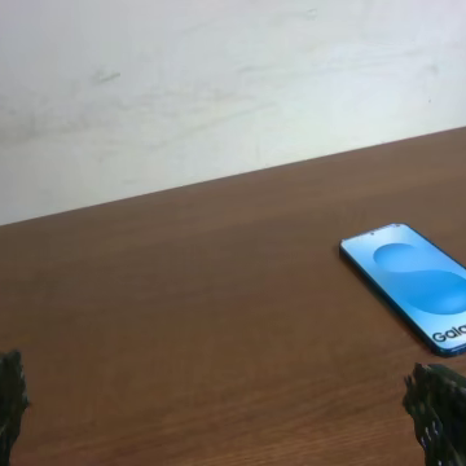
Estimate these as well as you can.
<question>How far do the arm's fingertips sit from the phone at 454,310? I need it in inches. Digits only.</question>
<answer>11.3</answer>
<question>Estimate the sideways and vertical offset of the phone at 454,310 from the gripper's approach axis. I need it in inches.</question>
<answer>right 7.0; down 4.8</answer>
